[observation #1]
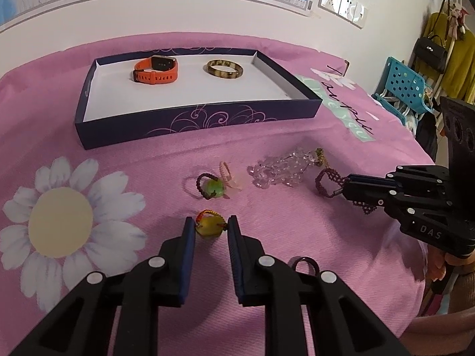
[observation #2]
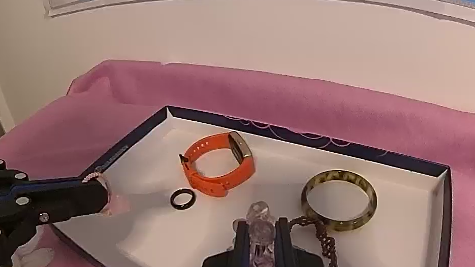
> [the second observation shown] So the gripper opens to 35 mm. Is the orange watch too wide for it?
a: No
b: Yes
b
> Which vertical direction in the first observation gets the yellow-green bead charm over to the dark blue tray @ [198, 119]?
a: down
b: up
b
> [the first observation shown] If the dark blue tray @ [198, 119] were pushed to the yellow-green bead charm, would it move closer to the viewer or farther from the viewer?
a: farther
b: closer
b
